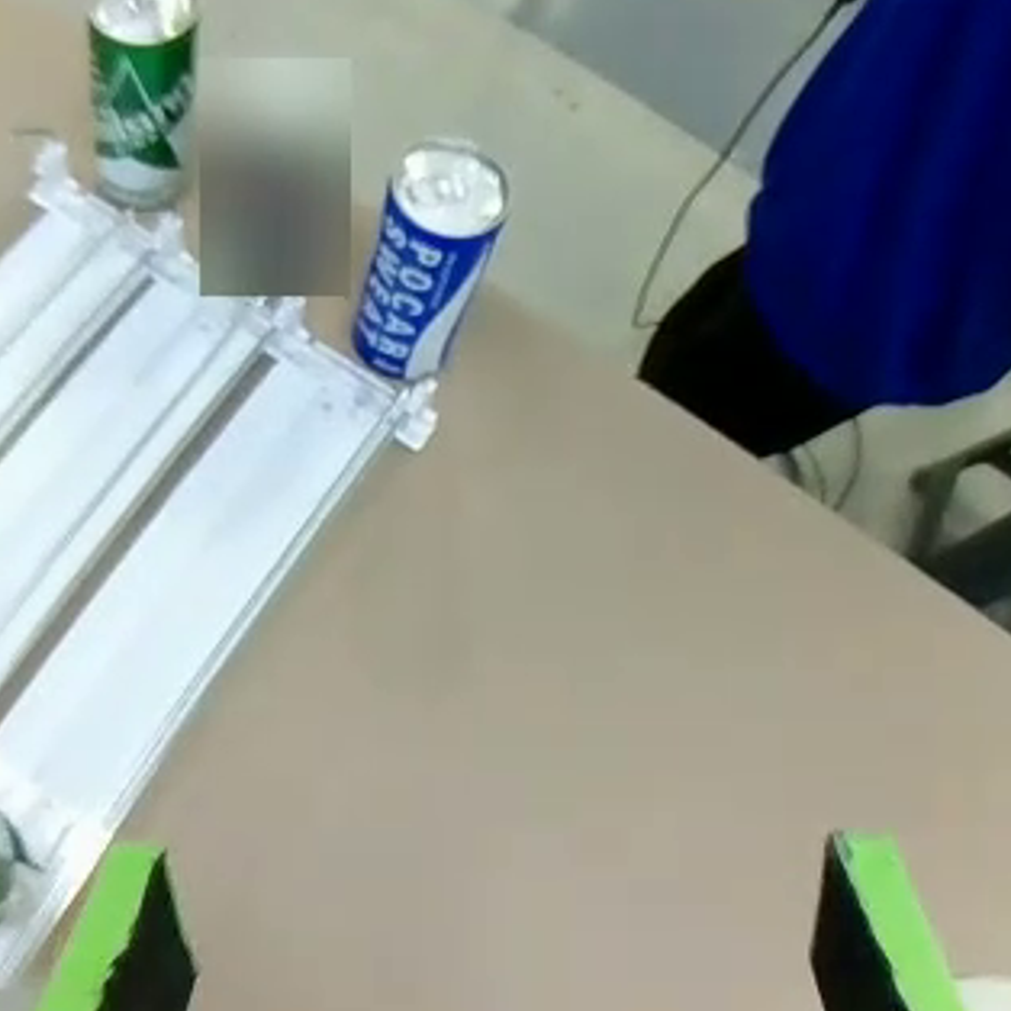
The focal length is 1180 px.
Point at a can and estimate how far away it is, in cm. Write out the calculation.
Position in the image: (449, 194)
Edge pixels: (377, 242), (478, 275)
Size in the image = √((478 − 377)² + (275 − 242)²) = 106 px
Actual size ≈ 4.6 cm
Distance = focal length × actual size ÷ size in the image = 1180 × 4.6 ÷ 106 = 51.2 cm
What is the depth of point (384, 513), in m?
0.558
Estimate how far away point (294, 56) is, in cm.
174.3
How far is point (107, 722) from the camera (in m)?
0.481
